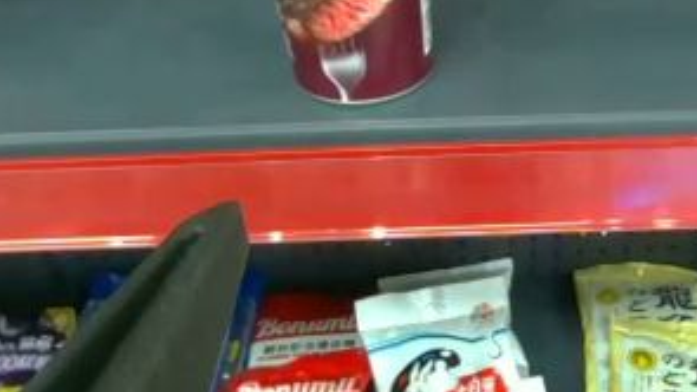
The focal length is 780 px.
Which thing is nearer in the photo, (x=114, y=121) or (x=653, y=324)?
(x=114, y=121)

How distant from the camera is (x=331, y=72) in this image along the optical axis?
13.50 inches

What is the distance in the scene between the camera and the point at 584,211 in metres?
0.32

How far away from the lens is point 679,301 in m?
0.73

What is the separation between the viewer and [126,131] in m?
0.36

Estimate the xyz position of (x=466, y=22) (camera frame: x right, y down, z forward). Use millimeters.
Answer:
(61, -88, 397)

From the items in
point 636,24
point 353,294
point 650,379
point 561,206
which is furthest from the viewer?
point 353,294

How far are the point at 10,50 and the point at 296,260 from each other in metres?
0.44

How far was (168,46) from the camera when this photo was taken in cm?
41.7

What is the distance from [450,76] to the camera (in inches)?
14.13

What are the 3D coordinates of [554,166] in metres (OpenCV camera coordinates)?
(0.086, -0.013, 0.319)

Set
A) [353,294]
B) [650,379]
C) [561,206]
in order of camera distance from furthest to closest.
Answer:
[353,294], [650,379], [561,206]

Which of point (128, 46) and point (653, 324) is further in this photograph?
point (653, 324)

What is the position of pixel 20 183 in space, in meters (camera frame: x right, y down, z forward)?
(-0.136, -0.004, 0.356)

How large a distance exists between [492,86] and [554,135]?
42 millimetres

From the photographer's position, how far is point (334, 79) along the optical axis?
13.56 inches

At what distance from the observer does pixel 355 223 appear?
33.8 centimetres

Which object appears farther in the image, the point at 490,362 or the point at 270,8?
the point at 490,362

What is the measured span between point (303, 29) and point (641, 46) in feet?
0.53

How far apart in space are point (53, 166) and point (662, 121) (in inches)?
10.18

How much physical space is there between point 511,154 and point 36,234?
20.9 cm

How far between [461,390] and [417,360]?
50 mm

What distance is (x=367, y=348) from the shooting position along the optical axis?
0.71m
